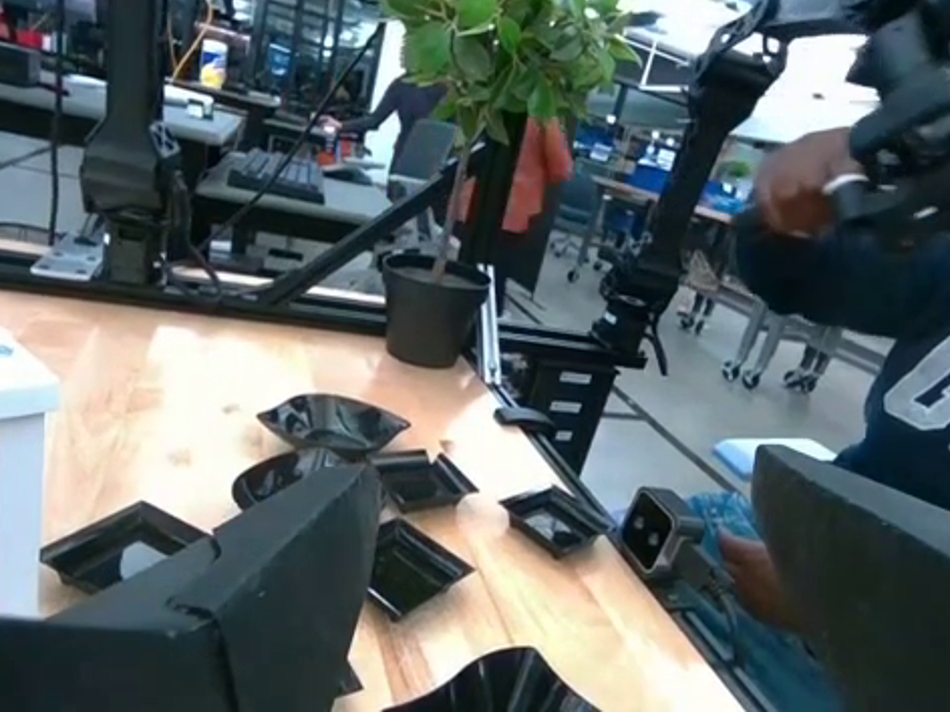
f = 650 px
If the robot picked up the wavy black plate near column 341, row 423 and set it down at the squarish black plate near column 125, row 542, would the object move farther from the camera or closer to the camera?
closer
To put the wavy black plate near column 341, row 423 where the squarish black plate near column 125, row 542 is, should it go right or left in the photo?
left
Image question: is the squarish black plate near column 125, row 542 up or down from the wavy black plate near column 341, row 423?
down
